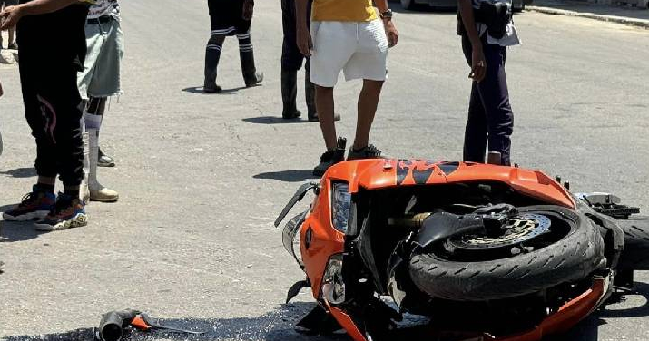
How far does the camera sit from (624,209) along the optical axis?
5127mm

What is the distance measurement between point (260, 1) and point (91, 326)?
23092 mm

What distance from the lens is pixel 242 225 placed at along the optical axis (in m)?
6.55

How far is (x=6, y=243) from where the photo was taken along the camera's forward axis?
6070 mm

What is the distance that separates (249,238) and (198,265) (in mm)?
576

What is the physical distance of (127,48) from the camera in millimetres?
16882

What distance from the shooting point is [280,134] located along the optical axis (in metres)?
9.58

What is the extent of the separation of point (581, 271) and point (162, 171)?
440cm

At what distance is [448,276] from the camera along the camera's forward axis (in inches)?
160

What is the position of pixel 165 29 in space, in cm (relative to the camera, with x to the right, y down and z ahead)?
(-260, -231, 2007)

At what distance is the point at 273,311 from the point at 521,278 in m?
1.33

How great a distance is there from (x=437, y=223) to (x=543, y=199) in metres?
0.51

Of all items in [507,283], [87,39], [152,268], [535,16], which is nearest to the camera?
[507,283]

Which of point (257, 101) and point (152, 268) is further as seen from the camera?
point (257, 101)

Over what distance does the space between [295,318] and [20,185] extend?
3.21 metres

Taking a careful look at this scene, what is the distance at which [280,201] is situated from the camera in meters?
7.13

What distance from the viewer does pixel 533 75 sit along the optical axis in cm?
1366

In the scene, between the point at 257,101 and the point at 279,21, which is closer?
the point at 257,101

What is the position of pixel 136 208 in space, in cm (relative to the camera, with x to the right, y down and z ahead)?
(-107, 21, 695)

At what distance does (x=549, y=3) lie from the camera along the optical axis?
29837 millimetres

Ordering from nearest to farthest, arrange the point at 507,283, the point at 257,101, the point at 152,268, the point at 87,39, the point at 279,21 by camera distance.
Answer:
the point at 507,283 → the point at 152,268 → the point at 87,39 → the point at 257,101 → the point at 279,21

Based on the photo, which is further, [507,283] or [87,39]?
[87,39]

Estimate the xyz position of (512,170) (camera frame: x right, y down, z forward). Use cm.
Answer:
(71, 0, 470)
